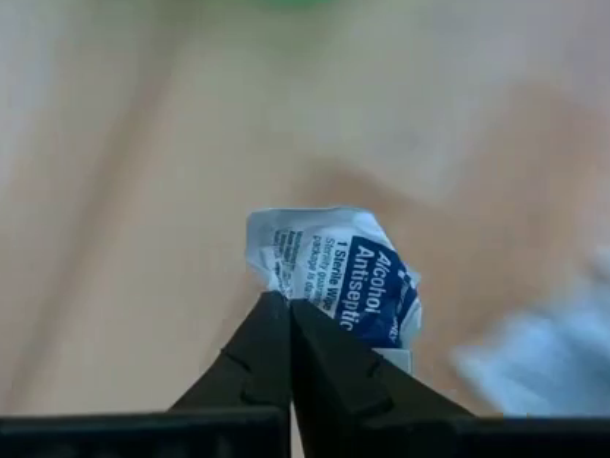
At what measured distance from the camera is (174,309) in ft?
0.50

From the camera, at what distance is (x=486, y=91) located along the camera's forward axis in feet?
0.51

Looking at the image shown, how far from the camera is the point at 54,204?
14.4cm

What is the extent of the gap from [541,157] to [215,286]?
0.366 feet

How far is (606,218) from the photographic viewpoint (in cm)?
16.3

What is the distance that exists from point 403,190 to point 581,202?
0.188ft

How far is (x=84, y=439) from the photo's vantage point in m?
0.03

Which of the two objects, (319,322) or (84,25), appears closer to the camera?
(319,322)

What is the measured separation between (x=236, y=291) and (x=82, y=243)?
0.172ft

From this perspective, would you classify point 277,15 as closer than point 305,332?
No

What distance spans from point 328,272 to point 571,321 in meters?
0.10

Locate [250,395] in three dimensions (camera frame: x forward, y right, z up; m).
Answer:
(0.062, -0.007, -0.022)

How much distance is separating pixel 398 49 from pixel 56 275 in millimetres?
131

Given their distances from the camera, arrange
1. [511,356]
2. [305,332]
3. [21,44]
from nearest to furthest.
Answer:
[305,332] < [21,44] < [511,356]

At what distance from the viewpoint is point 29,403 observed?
0.15 metres

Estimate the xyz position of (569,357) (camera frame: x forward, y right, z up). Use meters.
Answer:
(0.163, 0.085, -0.042)

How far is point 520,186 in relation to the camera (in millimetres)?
159

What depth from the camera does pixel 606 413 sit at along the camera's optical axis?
165 mm

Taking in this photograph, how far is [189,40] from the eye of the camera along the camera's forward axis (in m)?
0.14

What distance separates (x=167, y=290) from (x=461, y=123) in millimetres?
108

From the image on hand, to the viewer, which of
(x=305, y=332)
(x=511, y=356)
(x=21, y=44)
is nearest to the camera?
(x=305, y=332)

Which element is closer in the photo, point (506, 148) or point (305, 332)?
point (305, 332)

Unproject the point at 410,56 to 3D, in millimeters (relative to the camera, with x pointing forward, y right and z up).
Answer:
(152, 32, 53)
